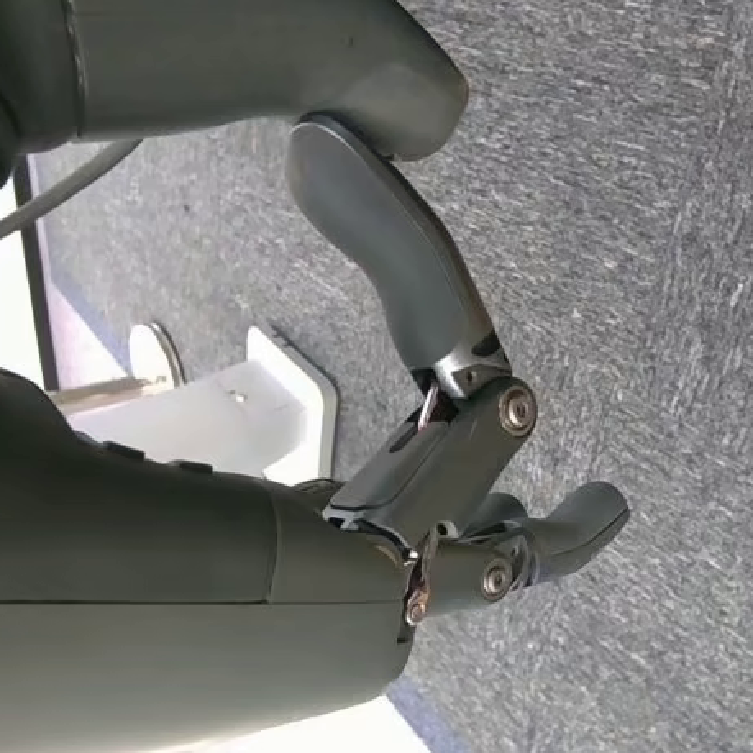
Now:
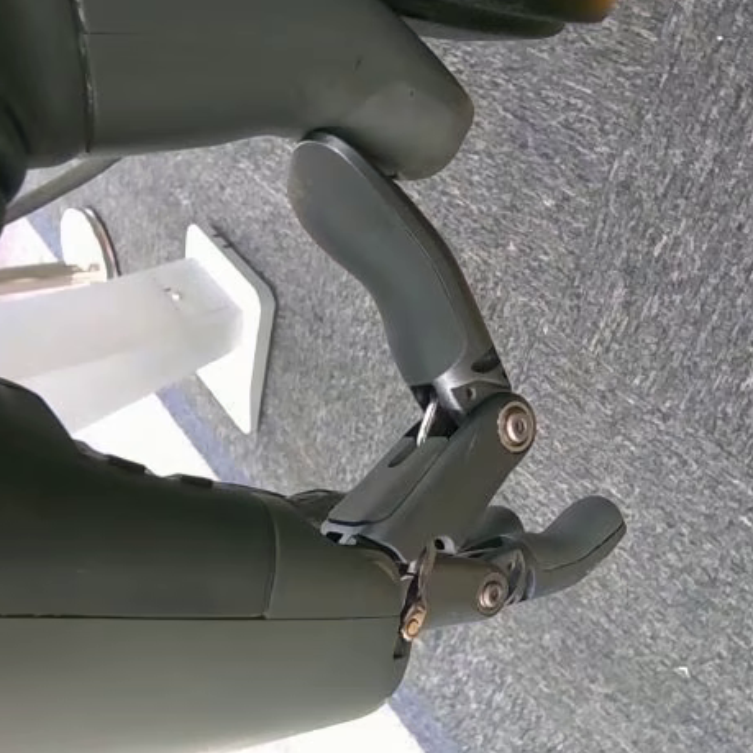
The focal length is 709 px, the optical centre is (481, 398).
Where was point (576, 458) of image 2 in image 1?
[667, 530]
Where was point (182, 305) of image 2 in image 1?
[247, 407]
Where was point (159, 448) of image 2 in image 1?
hidden
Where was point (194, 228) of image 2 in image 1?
[254, 331]
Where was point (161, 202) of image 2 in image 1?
[222, 309]
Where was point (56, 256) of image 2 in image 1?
[126, 371]
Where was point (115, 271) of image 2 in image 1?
[181, 380]
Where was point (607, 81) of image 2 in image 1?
[661, 135]
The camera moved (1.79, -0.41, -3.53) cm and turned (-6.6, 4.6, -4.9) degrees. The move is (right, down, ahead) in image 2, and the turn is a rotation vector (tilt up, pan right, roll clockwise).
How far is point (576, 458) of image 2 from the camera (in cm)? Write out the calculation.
Same point in image 1: (667, 530)
Lens distortion: small
Without the rotation = (667, 530) rotated by (6.6, -4.6, 4.9) degrees = (597, 458)
Disparity in x = 597 − 576 = 21 px
Pixels from centre = 597 − 481 = 116 px
Depth = (focal length × move right − pixels from centre × move ahead) / disparity = (709 × 1.79 − 116 × (-3.53)) / 21 = (1269.11 − (-409.48)) / 21 = 1678.59 / 21 = 79.9 cm
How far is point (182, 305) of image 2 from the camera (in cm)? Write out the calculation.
Same point in image 1: (247, 407)
Lens distortion: small
Without the rotation = (247, 407) rotated by (6.6, -4.6, 4.9) degrees = (184, 301)
Disparity in y = 301 − 305 = -4 px, too small to triangulate
Depth ≈ 122.8 cm
